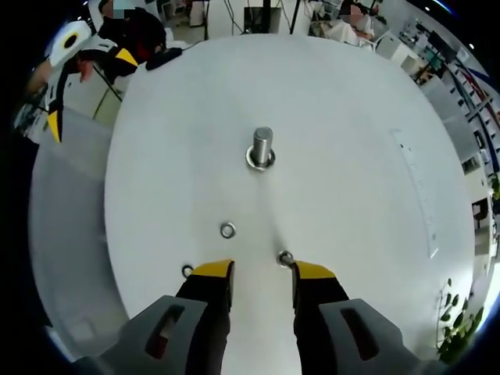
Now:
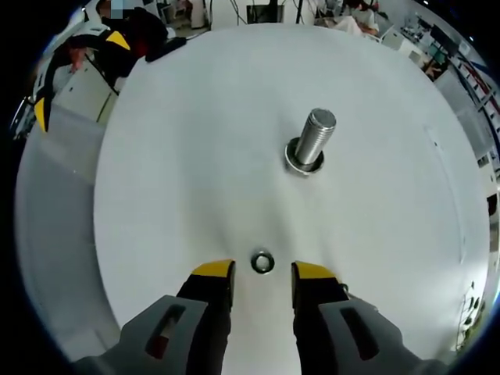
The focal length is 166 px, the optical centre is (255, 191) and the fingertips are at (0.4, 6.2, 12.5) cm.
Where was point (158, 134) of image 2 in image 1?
[157, 139]
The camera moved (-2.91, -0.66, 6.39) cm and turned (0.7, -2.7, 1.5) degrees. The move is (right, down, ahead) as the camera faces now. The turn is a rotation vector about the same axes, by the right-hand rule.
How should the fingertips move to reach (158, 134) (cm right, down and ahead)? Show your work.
Match in image 1: (157, 139)
Lens distortion: too large to triangulate
Estimated depth: about 16.8 cm
Right of the camera: about -11.8 cm
Down from the camera: about -6.8 cm
From the fingertips = (right, down, depth) - fingertips = (-11.8, -6.8, 16.8) - (0.4, 6.2, 12.5) = (-12.2, -13.0, 4.3) cm
Is that point where the fingertips would close? no
